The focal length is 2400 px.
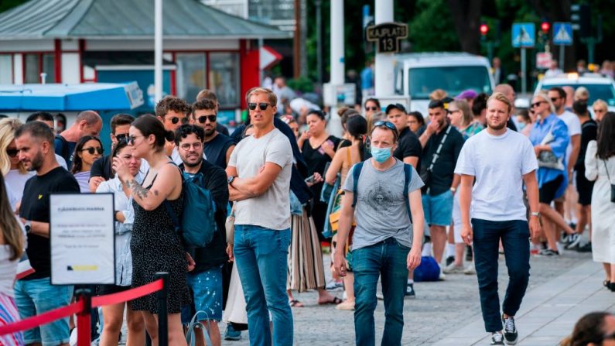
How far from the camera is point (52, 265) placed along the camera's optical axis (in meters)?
12.4

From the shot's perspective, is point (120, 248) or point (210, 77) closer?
point (120, 248)

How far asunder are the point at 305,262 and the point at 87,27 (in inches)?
1328

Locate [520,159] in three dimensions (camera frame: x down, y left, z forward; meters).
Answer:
(-0.11, -1.63, 18.37)

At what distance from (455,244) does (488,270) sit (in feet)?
31.3

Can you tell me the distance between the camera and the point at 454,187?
25.8 m

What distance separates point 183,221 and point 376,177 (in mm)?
2362

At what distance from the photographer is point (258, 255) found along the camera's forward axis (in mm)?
16484

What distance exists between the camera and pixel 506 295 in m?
18.7

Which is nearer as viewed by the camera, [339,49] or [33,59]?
[339,49]

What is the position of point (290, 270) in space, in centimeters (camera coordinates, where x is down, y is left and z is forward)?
(91, 16, 2233)

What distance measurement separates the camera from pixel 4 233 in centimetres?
1228

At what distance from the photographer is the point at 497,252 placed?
729 inches

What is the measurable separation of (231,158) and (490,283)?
2.46 metres

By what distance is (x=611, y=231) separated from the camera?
2337 centimetres

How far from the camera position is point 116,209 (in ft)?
52.1

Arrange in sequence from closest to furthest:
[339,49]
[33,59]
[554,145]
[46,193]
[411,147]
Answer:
1. [46,193]
2. [411,147]
3. [554,145]
4. [339,49]
5. [33,59]

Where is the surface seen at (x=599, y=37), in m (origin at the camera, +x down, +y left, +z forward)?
(-4.33, -9.34, 76.56)

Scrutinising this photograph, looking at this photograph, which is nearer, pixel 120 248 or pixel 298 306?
pixel 120 248

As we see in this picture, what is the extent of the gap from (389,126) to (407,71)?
32.1 m

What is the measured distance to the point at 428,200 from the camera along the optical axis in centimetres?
2569

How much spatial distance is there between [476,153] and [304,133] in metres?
6.27

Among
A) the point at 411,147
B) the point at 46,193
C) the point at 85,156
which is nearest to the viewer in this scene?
the point at 46,193
